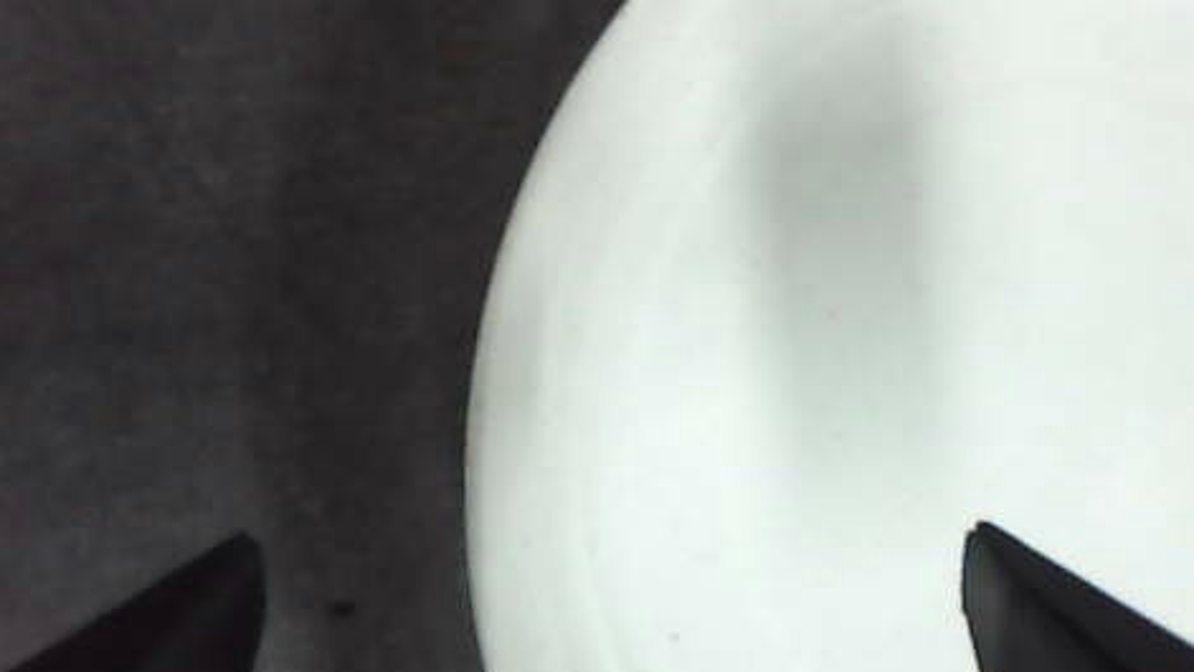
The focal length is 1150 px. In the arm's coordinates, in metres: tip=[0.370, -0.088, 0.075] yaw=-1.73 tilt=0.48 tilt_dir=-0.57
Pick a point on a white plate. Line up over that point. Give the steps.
White plate: at (972, 188)
Going straight down, the gripper lands at: (572, 523)
Error right in the picture ≈ 0.068 m
Error up in the picture ≈ 0.050 m
Picture right, in the arm's axes = (cos(yaw), sin(yaw)) = (cos(-1.73), sin(-1.73)) = (-0.159, -0.987)
Picture up, in the arm's axes = (-sin(yaw), cos(yaw)) = (0.987, -0.159)
Move = error right * picture right + error up * picture up = 0.068 * (-0.159, -0.987) + 0.050 * (0.987, -0.159) = (0.039, -0.075) m
New position = tip + move = (0.370, -0.088) + (0.039, -0.075) = (0.409, -0.163) m
Distance to move = sqrt(0.039^2 + (-0.075)^2) = 0.085 m
Already lined up (within 0.02 m)? 0.085 >= 0.02, so no
